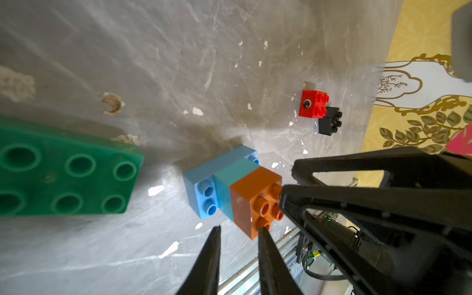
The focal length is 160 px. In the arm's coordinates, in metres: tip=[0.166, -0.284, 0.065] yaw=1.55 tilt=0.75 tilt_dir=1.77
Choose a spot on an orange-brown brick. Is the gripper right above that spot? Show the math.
Orange-brown brick: at (255, 201)
Going straight down, the gripper lands at: (202, 203)
Gap right in the image ≈ 0.017 m
Gap up in the image ≈ 0.014 m
Image right, in the arm's axes = (cos(yaw), sin(yaw)) = (cos(1.55), sin(1.55)) = (0.021, 1.000)
Image up, in the arm's axes = (-sin(yaw), cos(yaw)) = (-1.000, 0.021)
Move = gap right × image right + gap up × image up = 0.017 × (0.021, 1.000) + 0.014 × (-1.000, 0.021) = (-0.014, 0.017) m
Target = tip + move = (0.166, -0.284) + (-0.014, 0.017) = (0.152, -0.267) m
Distance to move = √((-0.014)² + 0.017²) = 0.022 m
Lined up (within 0.02 m)? 0.022 ≥ 0.02, so no
